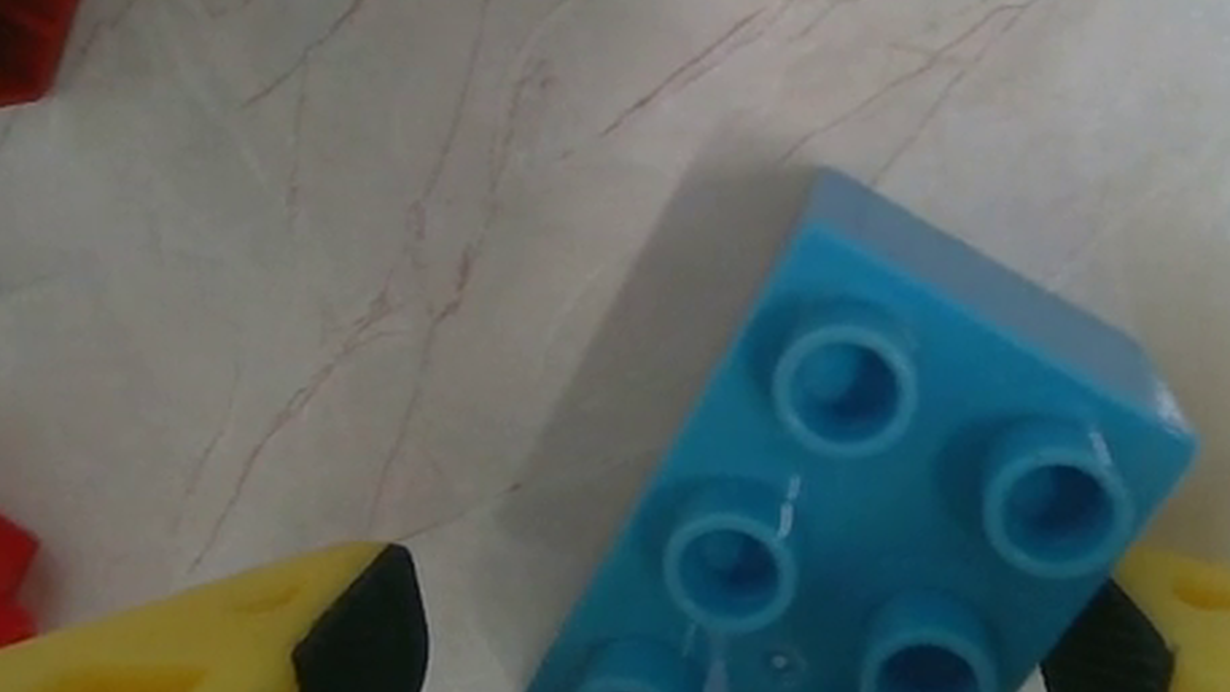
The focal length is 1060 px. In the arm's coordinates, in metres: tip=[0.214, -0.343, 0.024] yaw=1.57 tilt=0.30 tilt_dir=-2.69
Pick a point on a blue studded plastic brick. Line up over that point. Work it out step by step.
Blue studded plastic brick: at (919, 459)
Spot straight below the gripper: (730, 600)
Gap right in the image ≈ 0.015 m
Gap up in the image ≈ 0.021 m
Image right, in the arm's axes = (cos(yaw), sin(yaw)) = (cos(1.57), sin(1.57)) = (0.001, 1.000)
Image up, in the arm's axes = (-sin(yaw), cos(yaw)) = (-1.000, 0.001)
Move = gap right · image right + gap up · image up = 0.015 · (0.001, 1.000) + 0.021 · (-1.000, 0.001) = (-0.021, 0.015) m
Target = tip + move = (0.214, -0.343) + (-0.021, 0.015) = (0.193, -0.328) m
Length of the move = √((-0.021)² + 0.015²) = 0.026 m
Lined up to begin with (within 0.02 m)? 0.026 ≥ 0.02, so no
